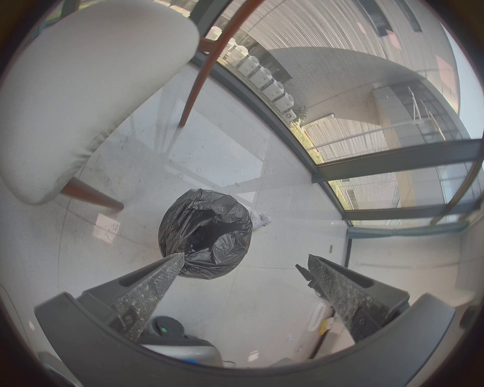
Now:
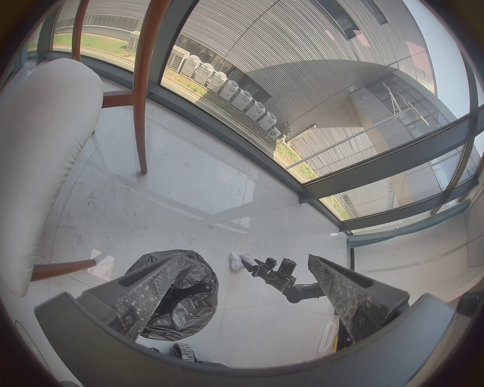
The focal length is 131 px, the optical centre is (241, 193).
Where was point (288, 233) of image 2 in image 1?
[298, 207]
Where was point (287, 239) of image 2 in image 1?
[297, 213]
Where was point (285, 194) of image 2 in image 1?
[300, 171]
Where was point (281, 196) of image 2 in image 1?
[297, 172]
